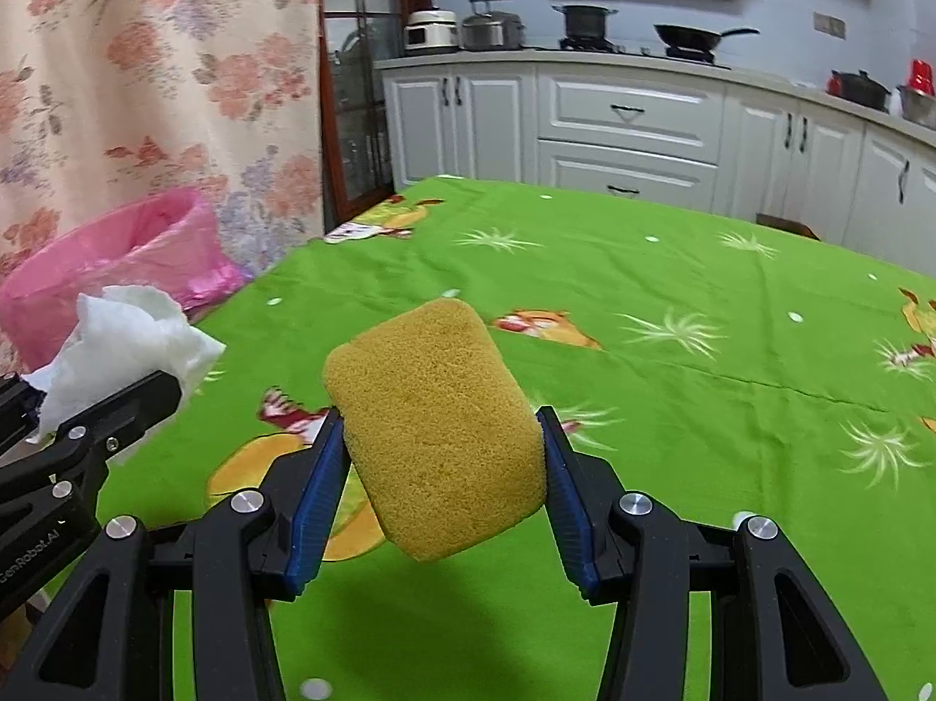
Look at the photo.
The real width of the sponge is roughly 46 mm.
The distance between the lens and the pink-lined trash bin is 286 mm.
